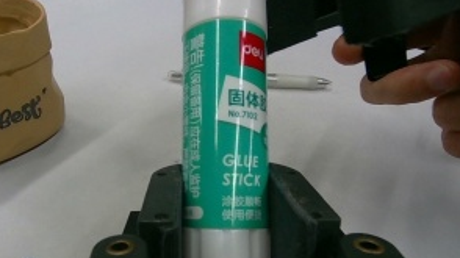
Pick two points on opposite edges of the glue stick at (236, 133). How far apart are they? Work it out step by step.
Physical span ≈ 2.0 cm
Endpoints: (183, 133), (266, 133)
Span in the image = 266 - 183 = 83 px
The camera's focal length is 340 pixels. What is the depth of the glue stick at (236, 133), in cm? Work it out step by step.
Depth = focal length × physical span / span in the image = 340 × 2.0 / 83 = 8.2 cm
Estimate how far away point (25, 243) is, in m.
0.173
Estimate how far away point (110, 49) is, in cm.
33.1
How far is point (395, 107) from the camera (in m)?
0.309
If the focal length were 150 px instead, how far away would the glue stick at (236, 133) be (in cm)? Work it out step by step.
Depth = focal length × physical span / span in the image = 150 × 2.0 / 83 = 3.6 cm
